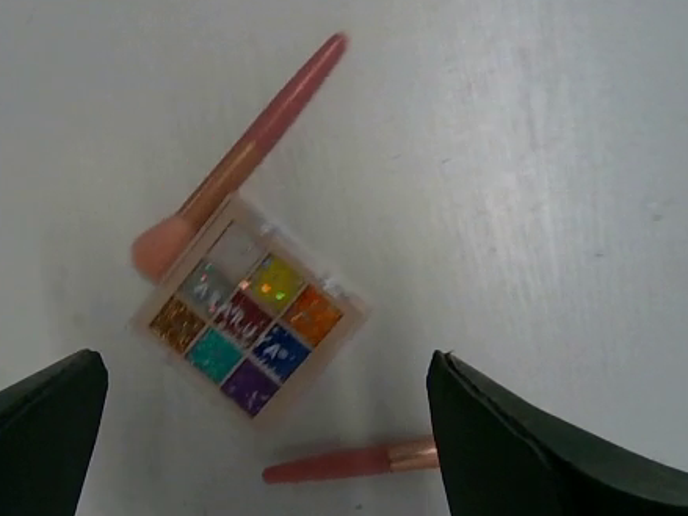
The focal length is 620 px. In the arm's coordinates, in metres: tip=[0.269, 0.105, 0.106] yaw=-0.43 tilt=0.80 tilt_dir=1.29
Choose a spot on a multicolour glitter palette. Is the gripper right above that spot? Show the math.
Multicolour glitter palette: pixel (249, 320)
Where the gripper would land: (309, 319)
Gap right in the image ≈ -0.024 m
Gap up in the image ≈ -0.001 m
Image right, in the arm's axes = (cos(yaw), sin(yaw)) = (cos(-0.43), sin(-0.43)) = (0.909, -0.417)
Image up, in the arm's axes = (-sin(yaw), cos(yaw)) = (0.417, 0.909)
Move = gap right * image right + gap up * image up = -0.024 * (0.909, -0.417) + (-0.001) * (0.417, 0.909) = (-0.022, 0.009) m
Target = tip + move = (0.269, 0.105) + (-0.022, 0.009) = (0.247, 0.114) m
Length of the move = sqrt((-0.022)^2 + 0.009^2) = 0.024 m
Lined up (within 0.02 m)? 0.024 >= 0.02, so no
